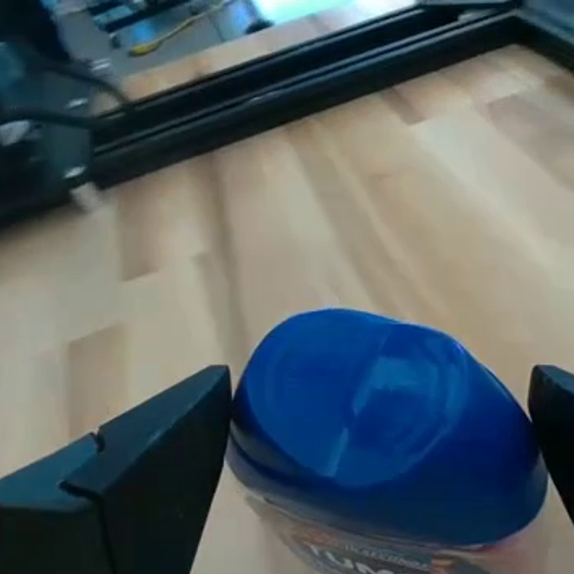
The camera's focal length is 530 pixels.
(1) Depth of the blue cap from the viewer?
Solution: 9 cm
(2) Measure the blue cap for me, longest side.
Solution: 6 cm
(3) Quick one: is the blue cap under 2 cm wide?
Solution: No
